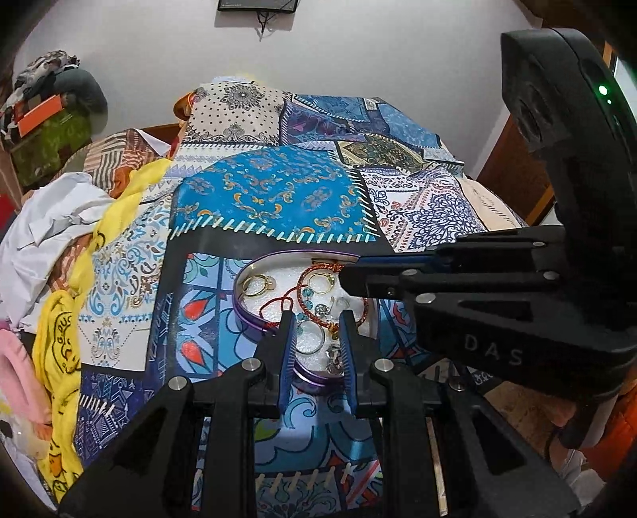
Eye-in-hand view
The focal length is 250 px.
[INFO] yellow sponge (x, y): not in this picture
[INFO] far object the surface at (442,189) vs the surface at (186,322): the surface at (442,189)
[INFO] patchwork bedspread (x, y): (274,199)
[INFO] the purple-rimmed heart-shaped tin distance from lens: 13.8 centimetres
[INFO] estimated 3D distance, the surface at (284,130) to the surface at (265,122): 5.7 centimetres
